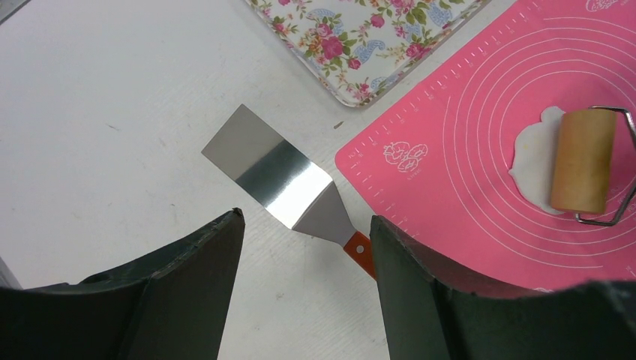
Is the wooden roller seen at [583, 160] at a distance of less than 20in from the tips of the gripper fingers?
Yes.
How far forward along the gripper's axis does the spatula seen at [274, 174] sit relative to the gripper's fingertips, in inches?
The spatula seen at [274, 174]: 6in.
Along the approach direction, how far must the gripper still advance to reach the dough seen at [534, 157], in inches?
Still 6in.
gripper has to go left to reach the dough seen at [534, 157]?
No.
Does the spatula seen at [274, 174] lie on the left-hand or right-hand side of the gripper?
Confirmed: left.
